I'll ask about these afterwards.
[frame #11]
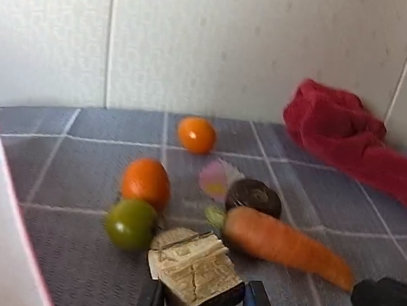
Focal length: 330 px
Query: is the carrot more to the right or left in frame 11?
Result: right
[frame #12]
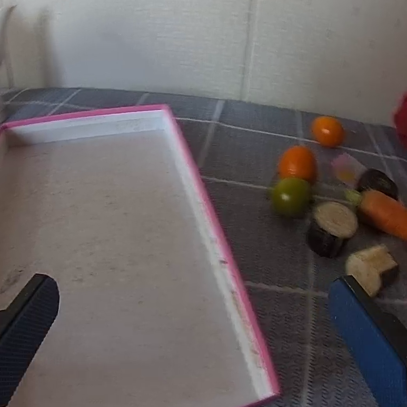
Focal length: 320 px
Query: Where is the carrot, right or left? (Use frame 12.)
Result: right
